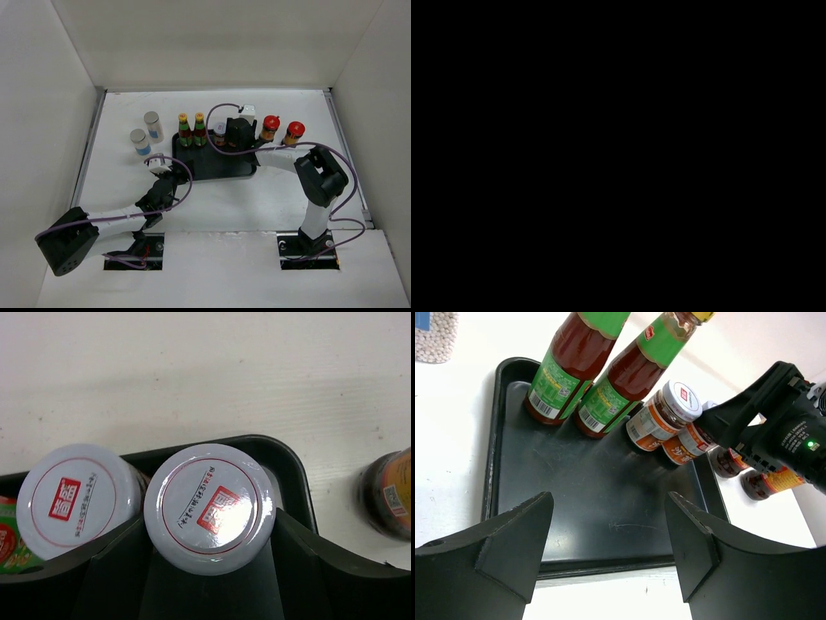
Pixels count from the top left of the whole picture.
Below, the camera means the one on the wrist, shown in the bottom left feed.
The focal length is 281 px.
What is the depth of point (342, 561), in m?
0.078
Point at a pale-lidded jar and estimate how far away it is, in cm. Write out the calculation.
Position in the image: (205, 498)
Edge pixels: (210, 444), (210, 575)
Apparent size = 575 − 444 = 131 px
True size ≈ 5.9 cm
Depth = focal length × true size ÷ apparent size = 281 × 5.9 ÷ 131 = 12.7 cm
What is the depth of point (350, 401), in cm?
23.7
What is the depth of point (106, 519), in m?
0.134
